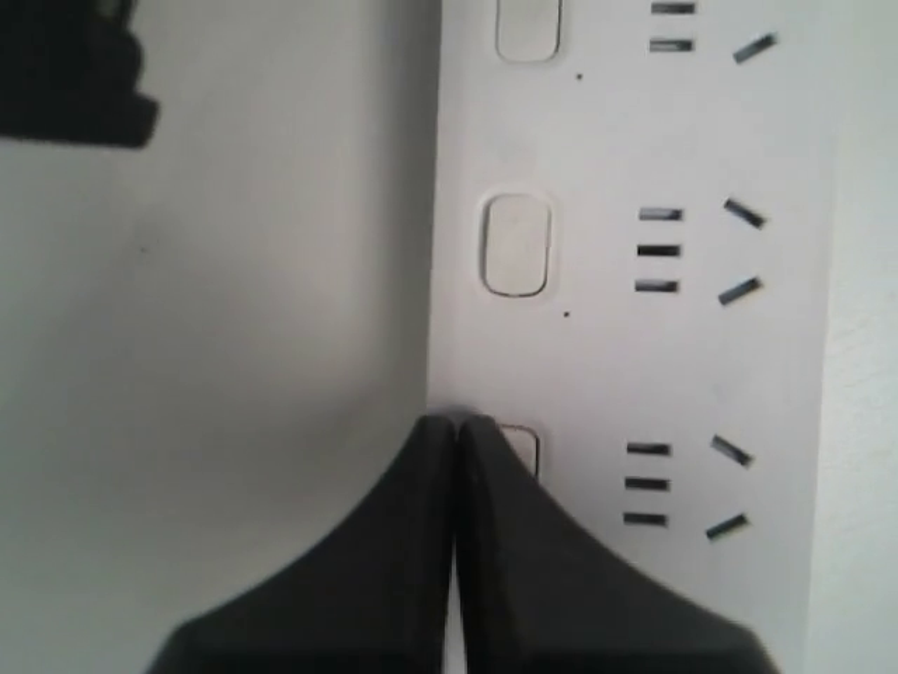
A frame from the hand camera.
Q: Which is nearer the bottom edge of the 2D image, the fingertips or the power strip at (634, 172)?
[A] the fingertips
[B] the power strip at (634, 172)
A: [A] the fingertips
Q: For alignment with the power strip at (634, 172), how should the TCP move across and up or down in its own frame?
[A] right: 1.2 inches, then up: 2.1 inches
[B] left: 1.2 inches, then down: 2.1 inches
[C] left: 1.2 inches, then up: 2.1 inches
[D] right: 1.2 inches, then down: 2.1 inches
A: [A] right: 1.2 inches, then up: 2.1 inches
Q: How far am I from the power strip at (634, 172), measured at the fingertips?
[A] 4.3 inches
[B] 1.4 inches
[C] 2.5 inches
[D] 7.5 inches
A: [C] 2.5 inches
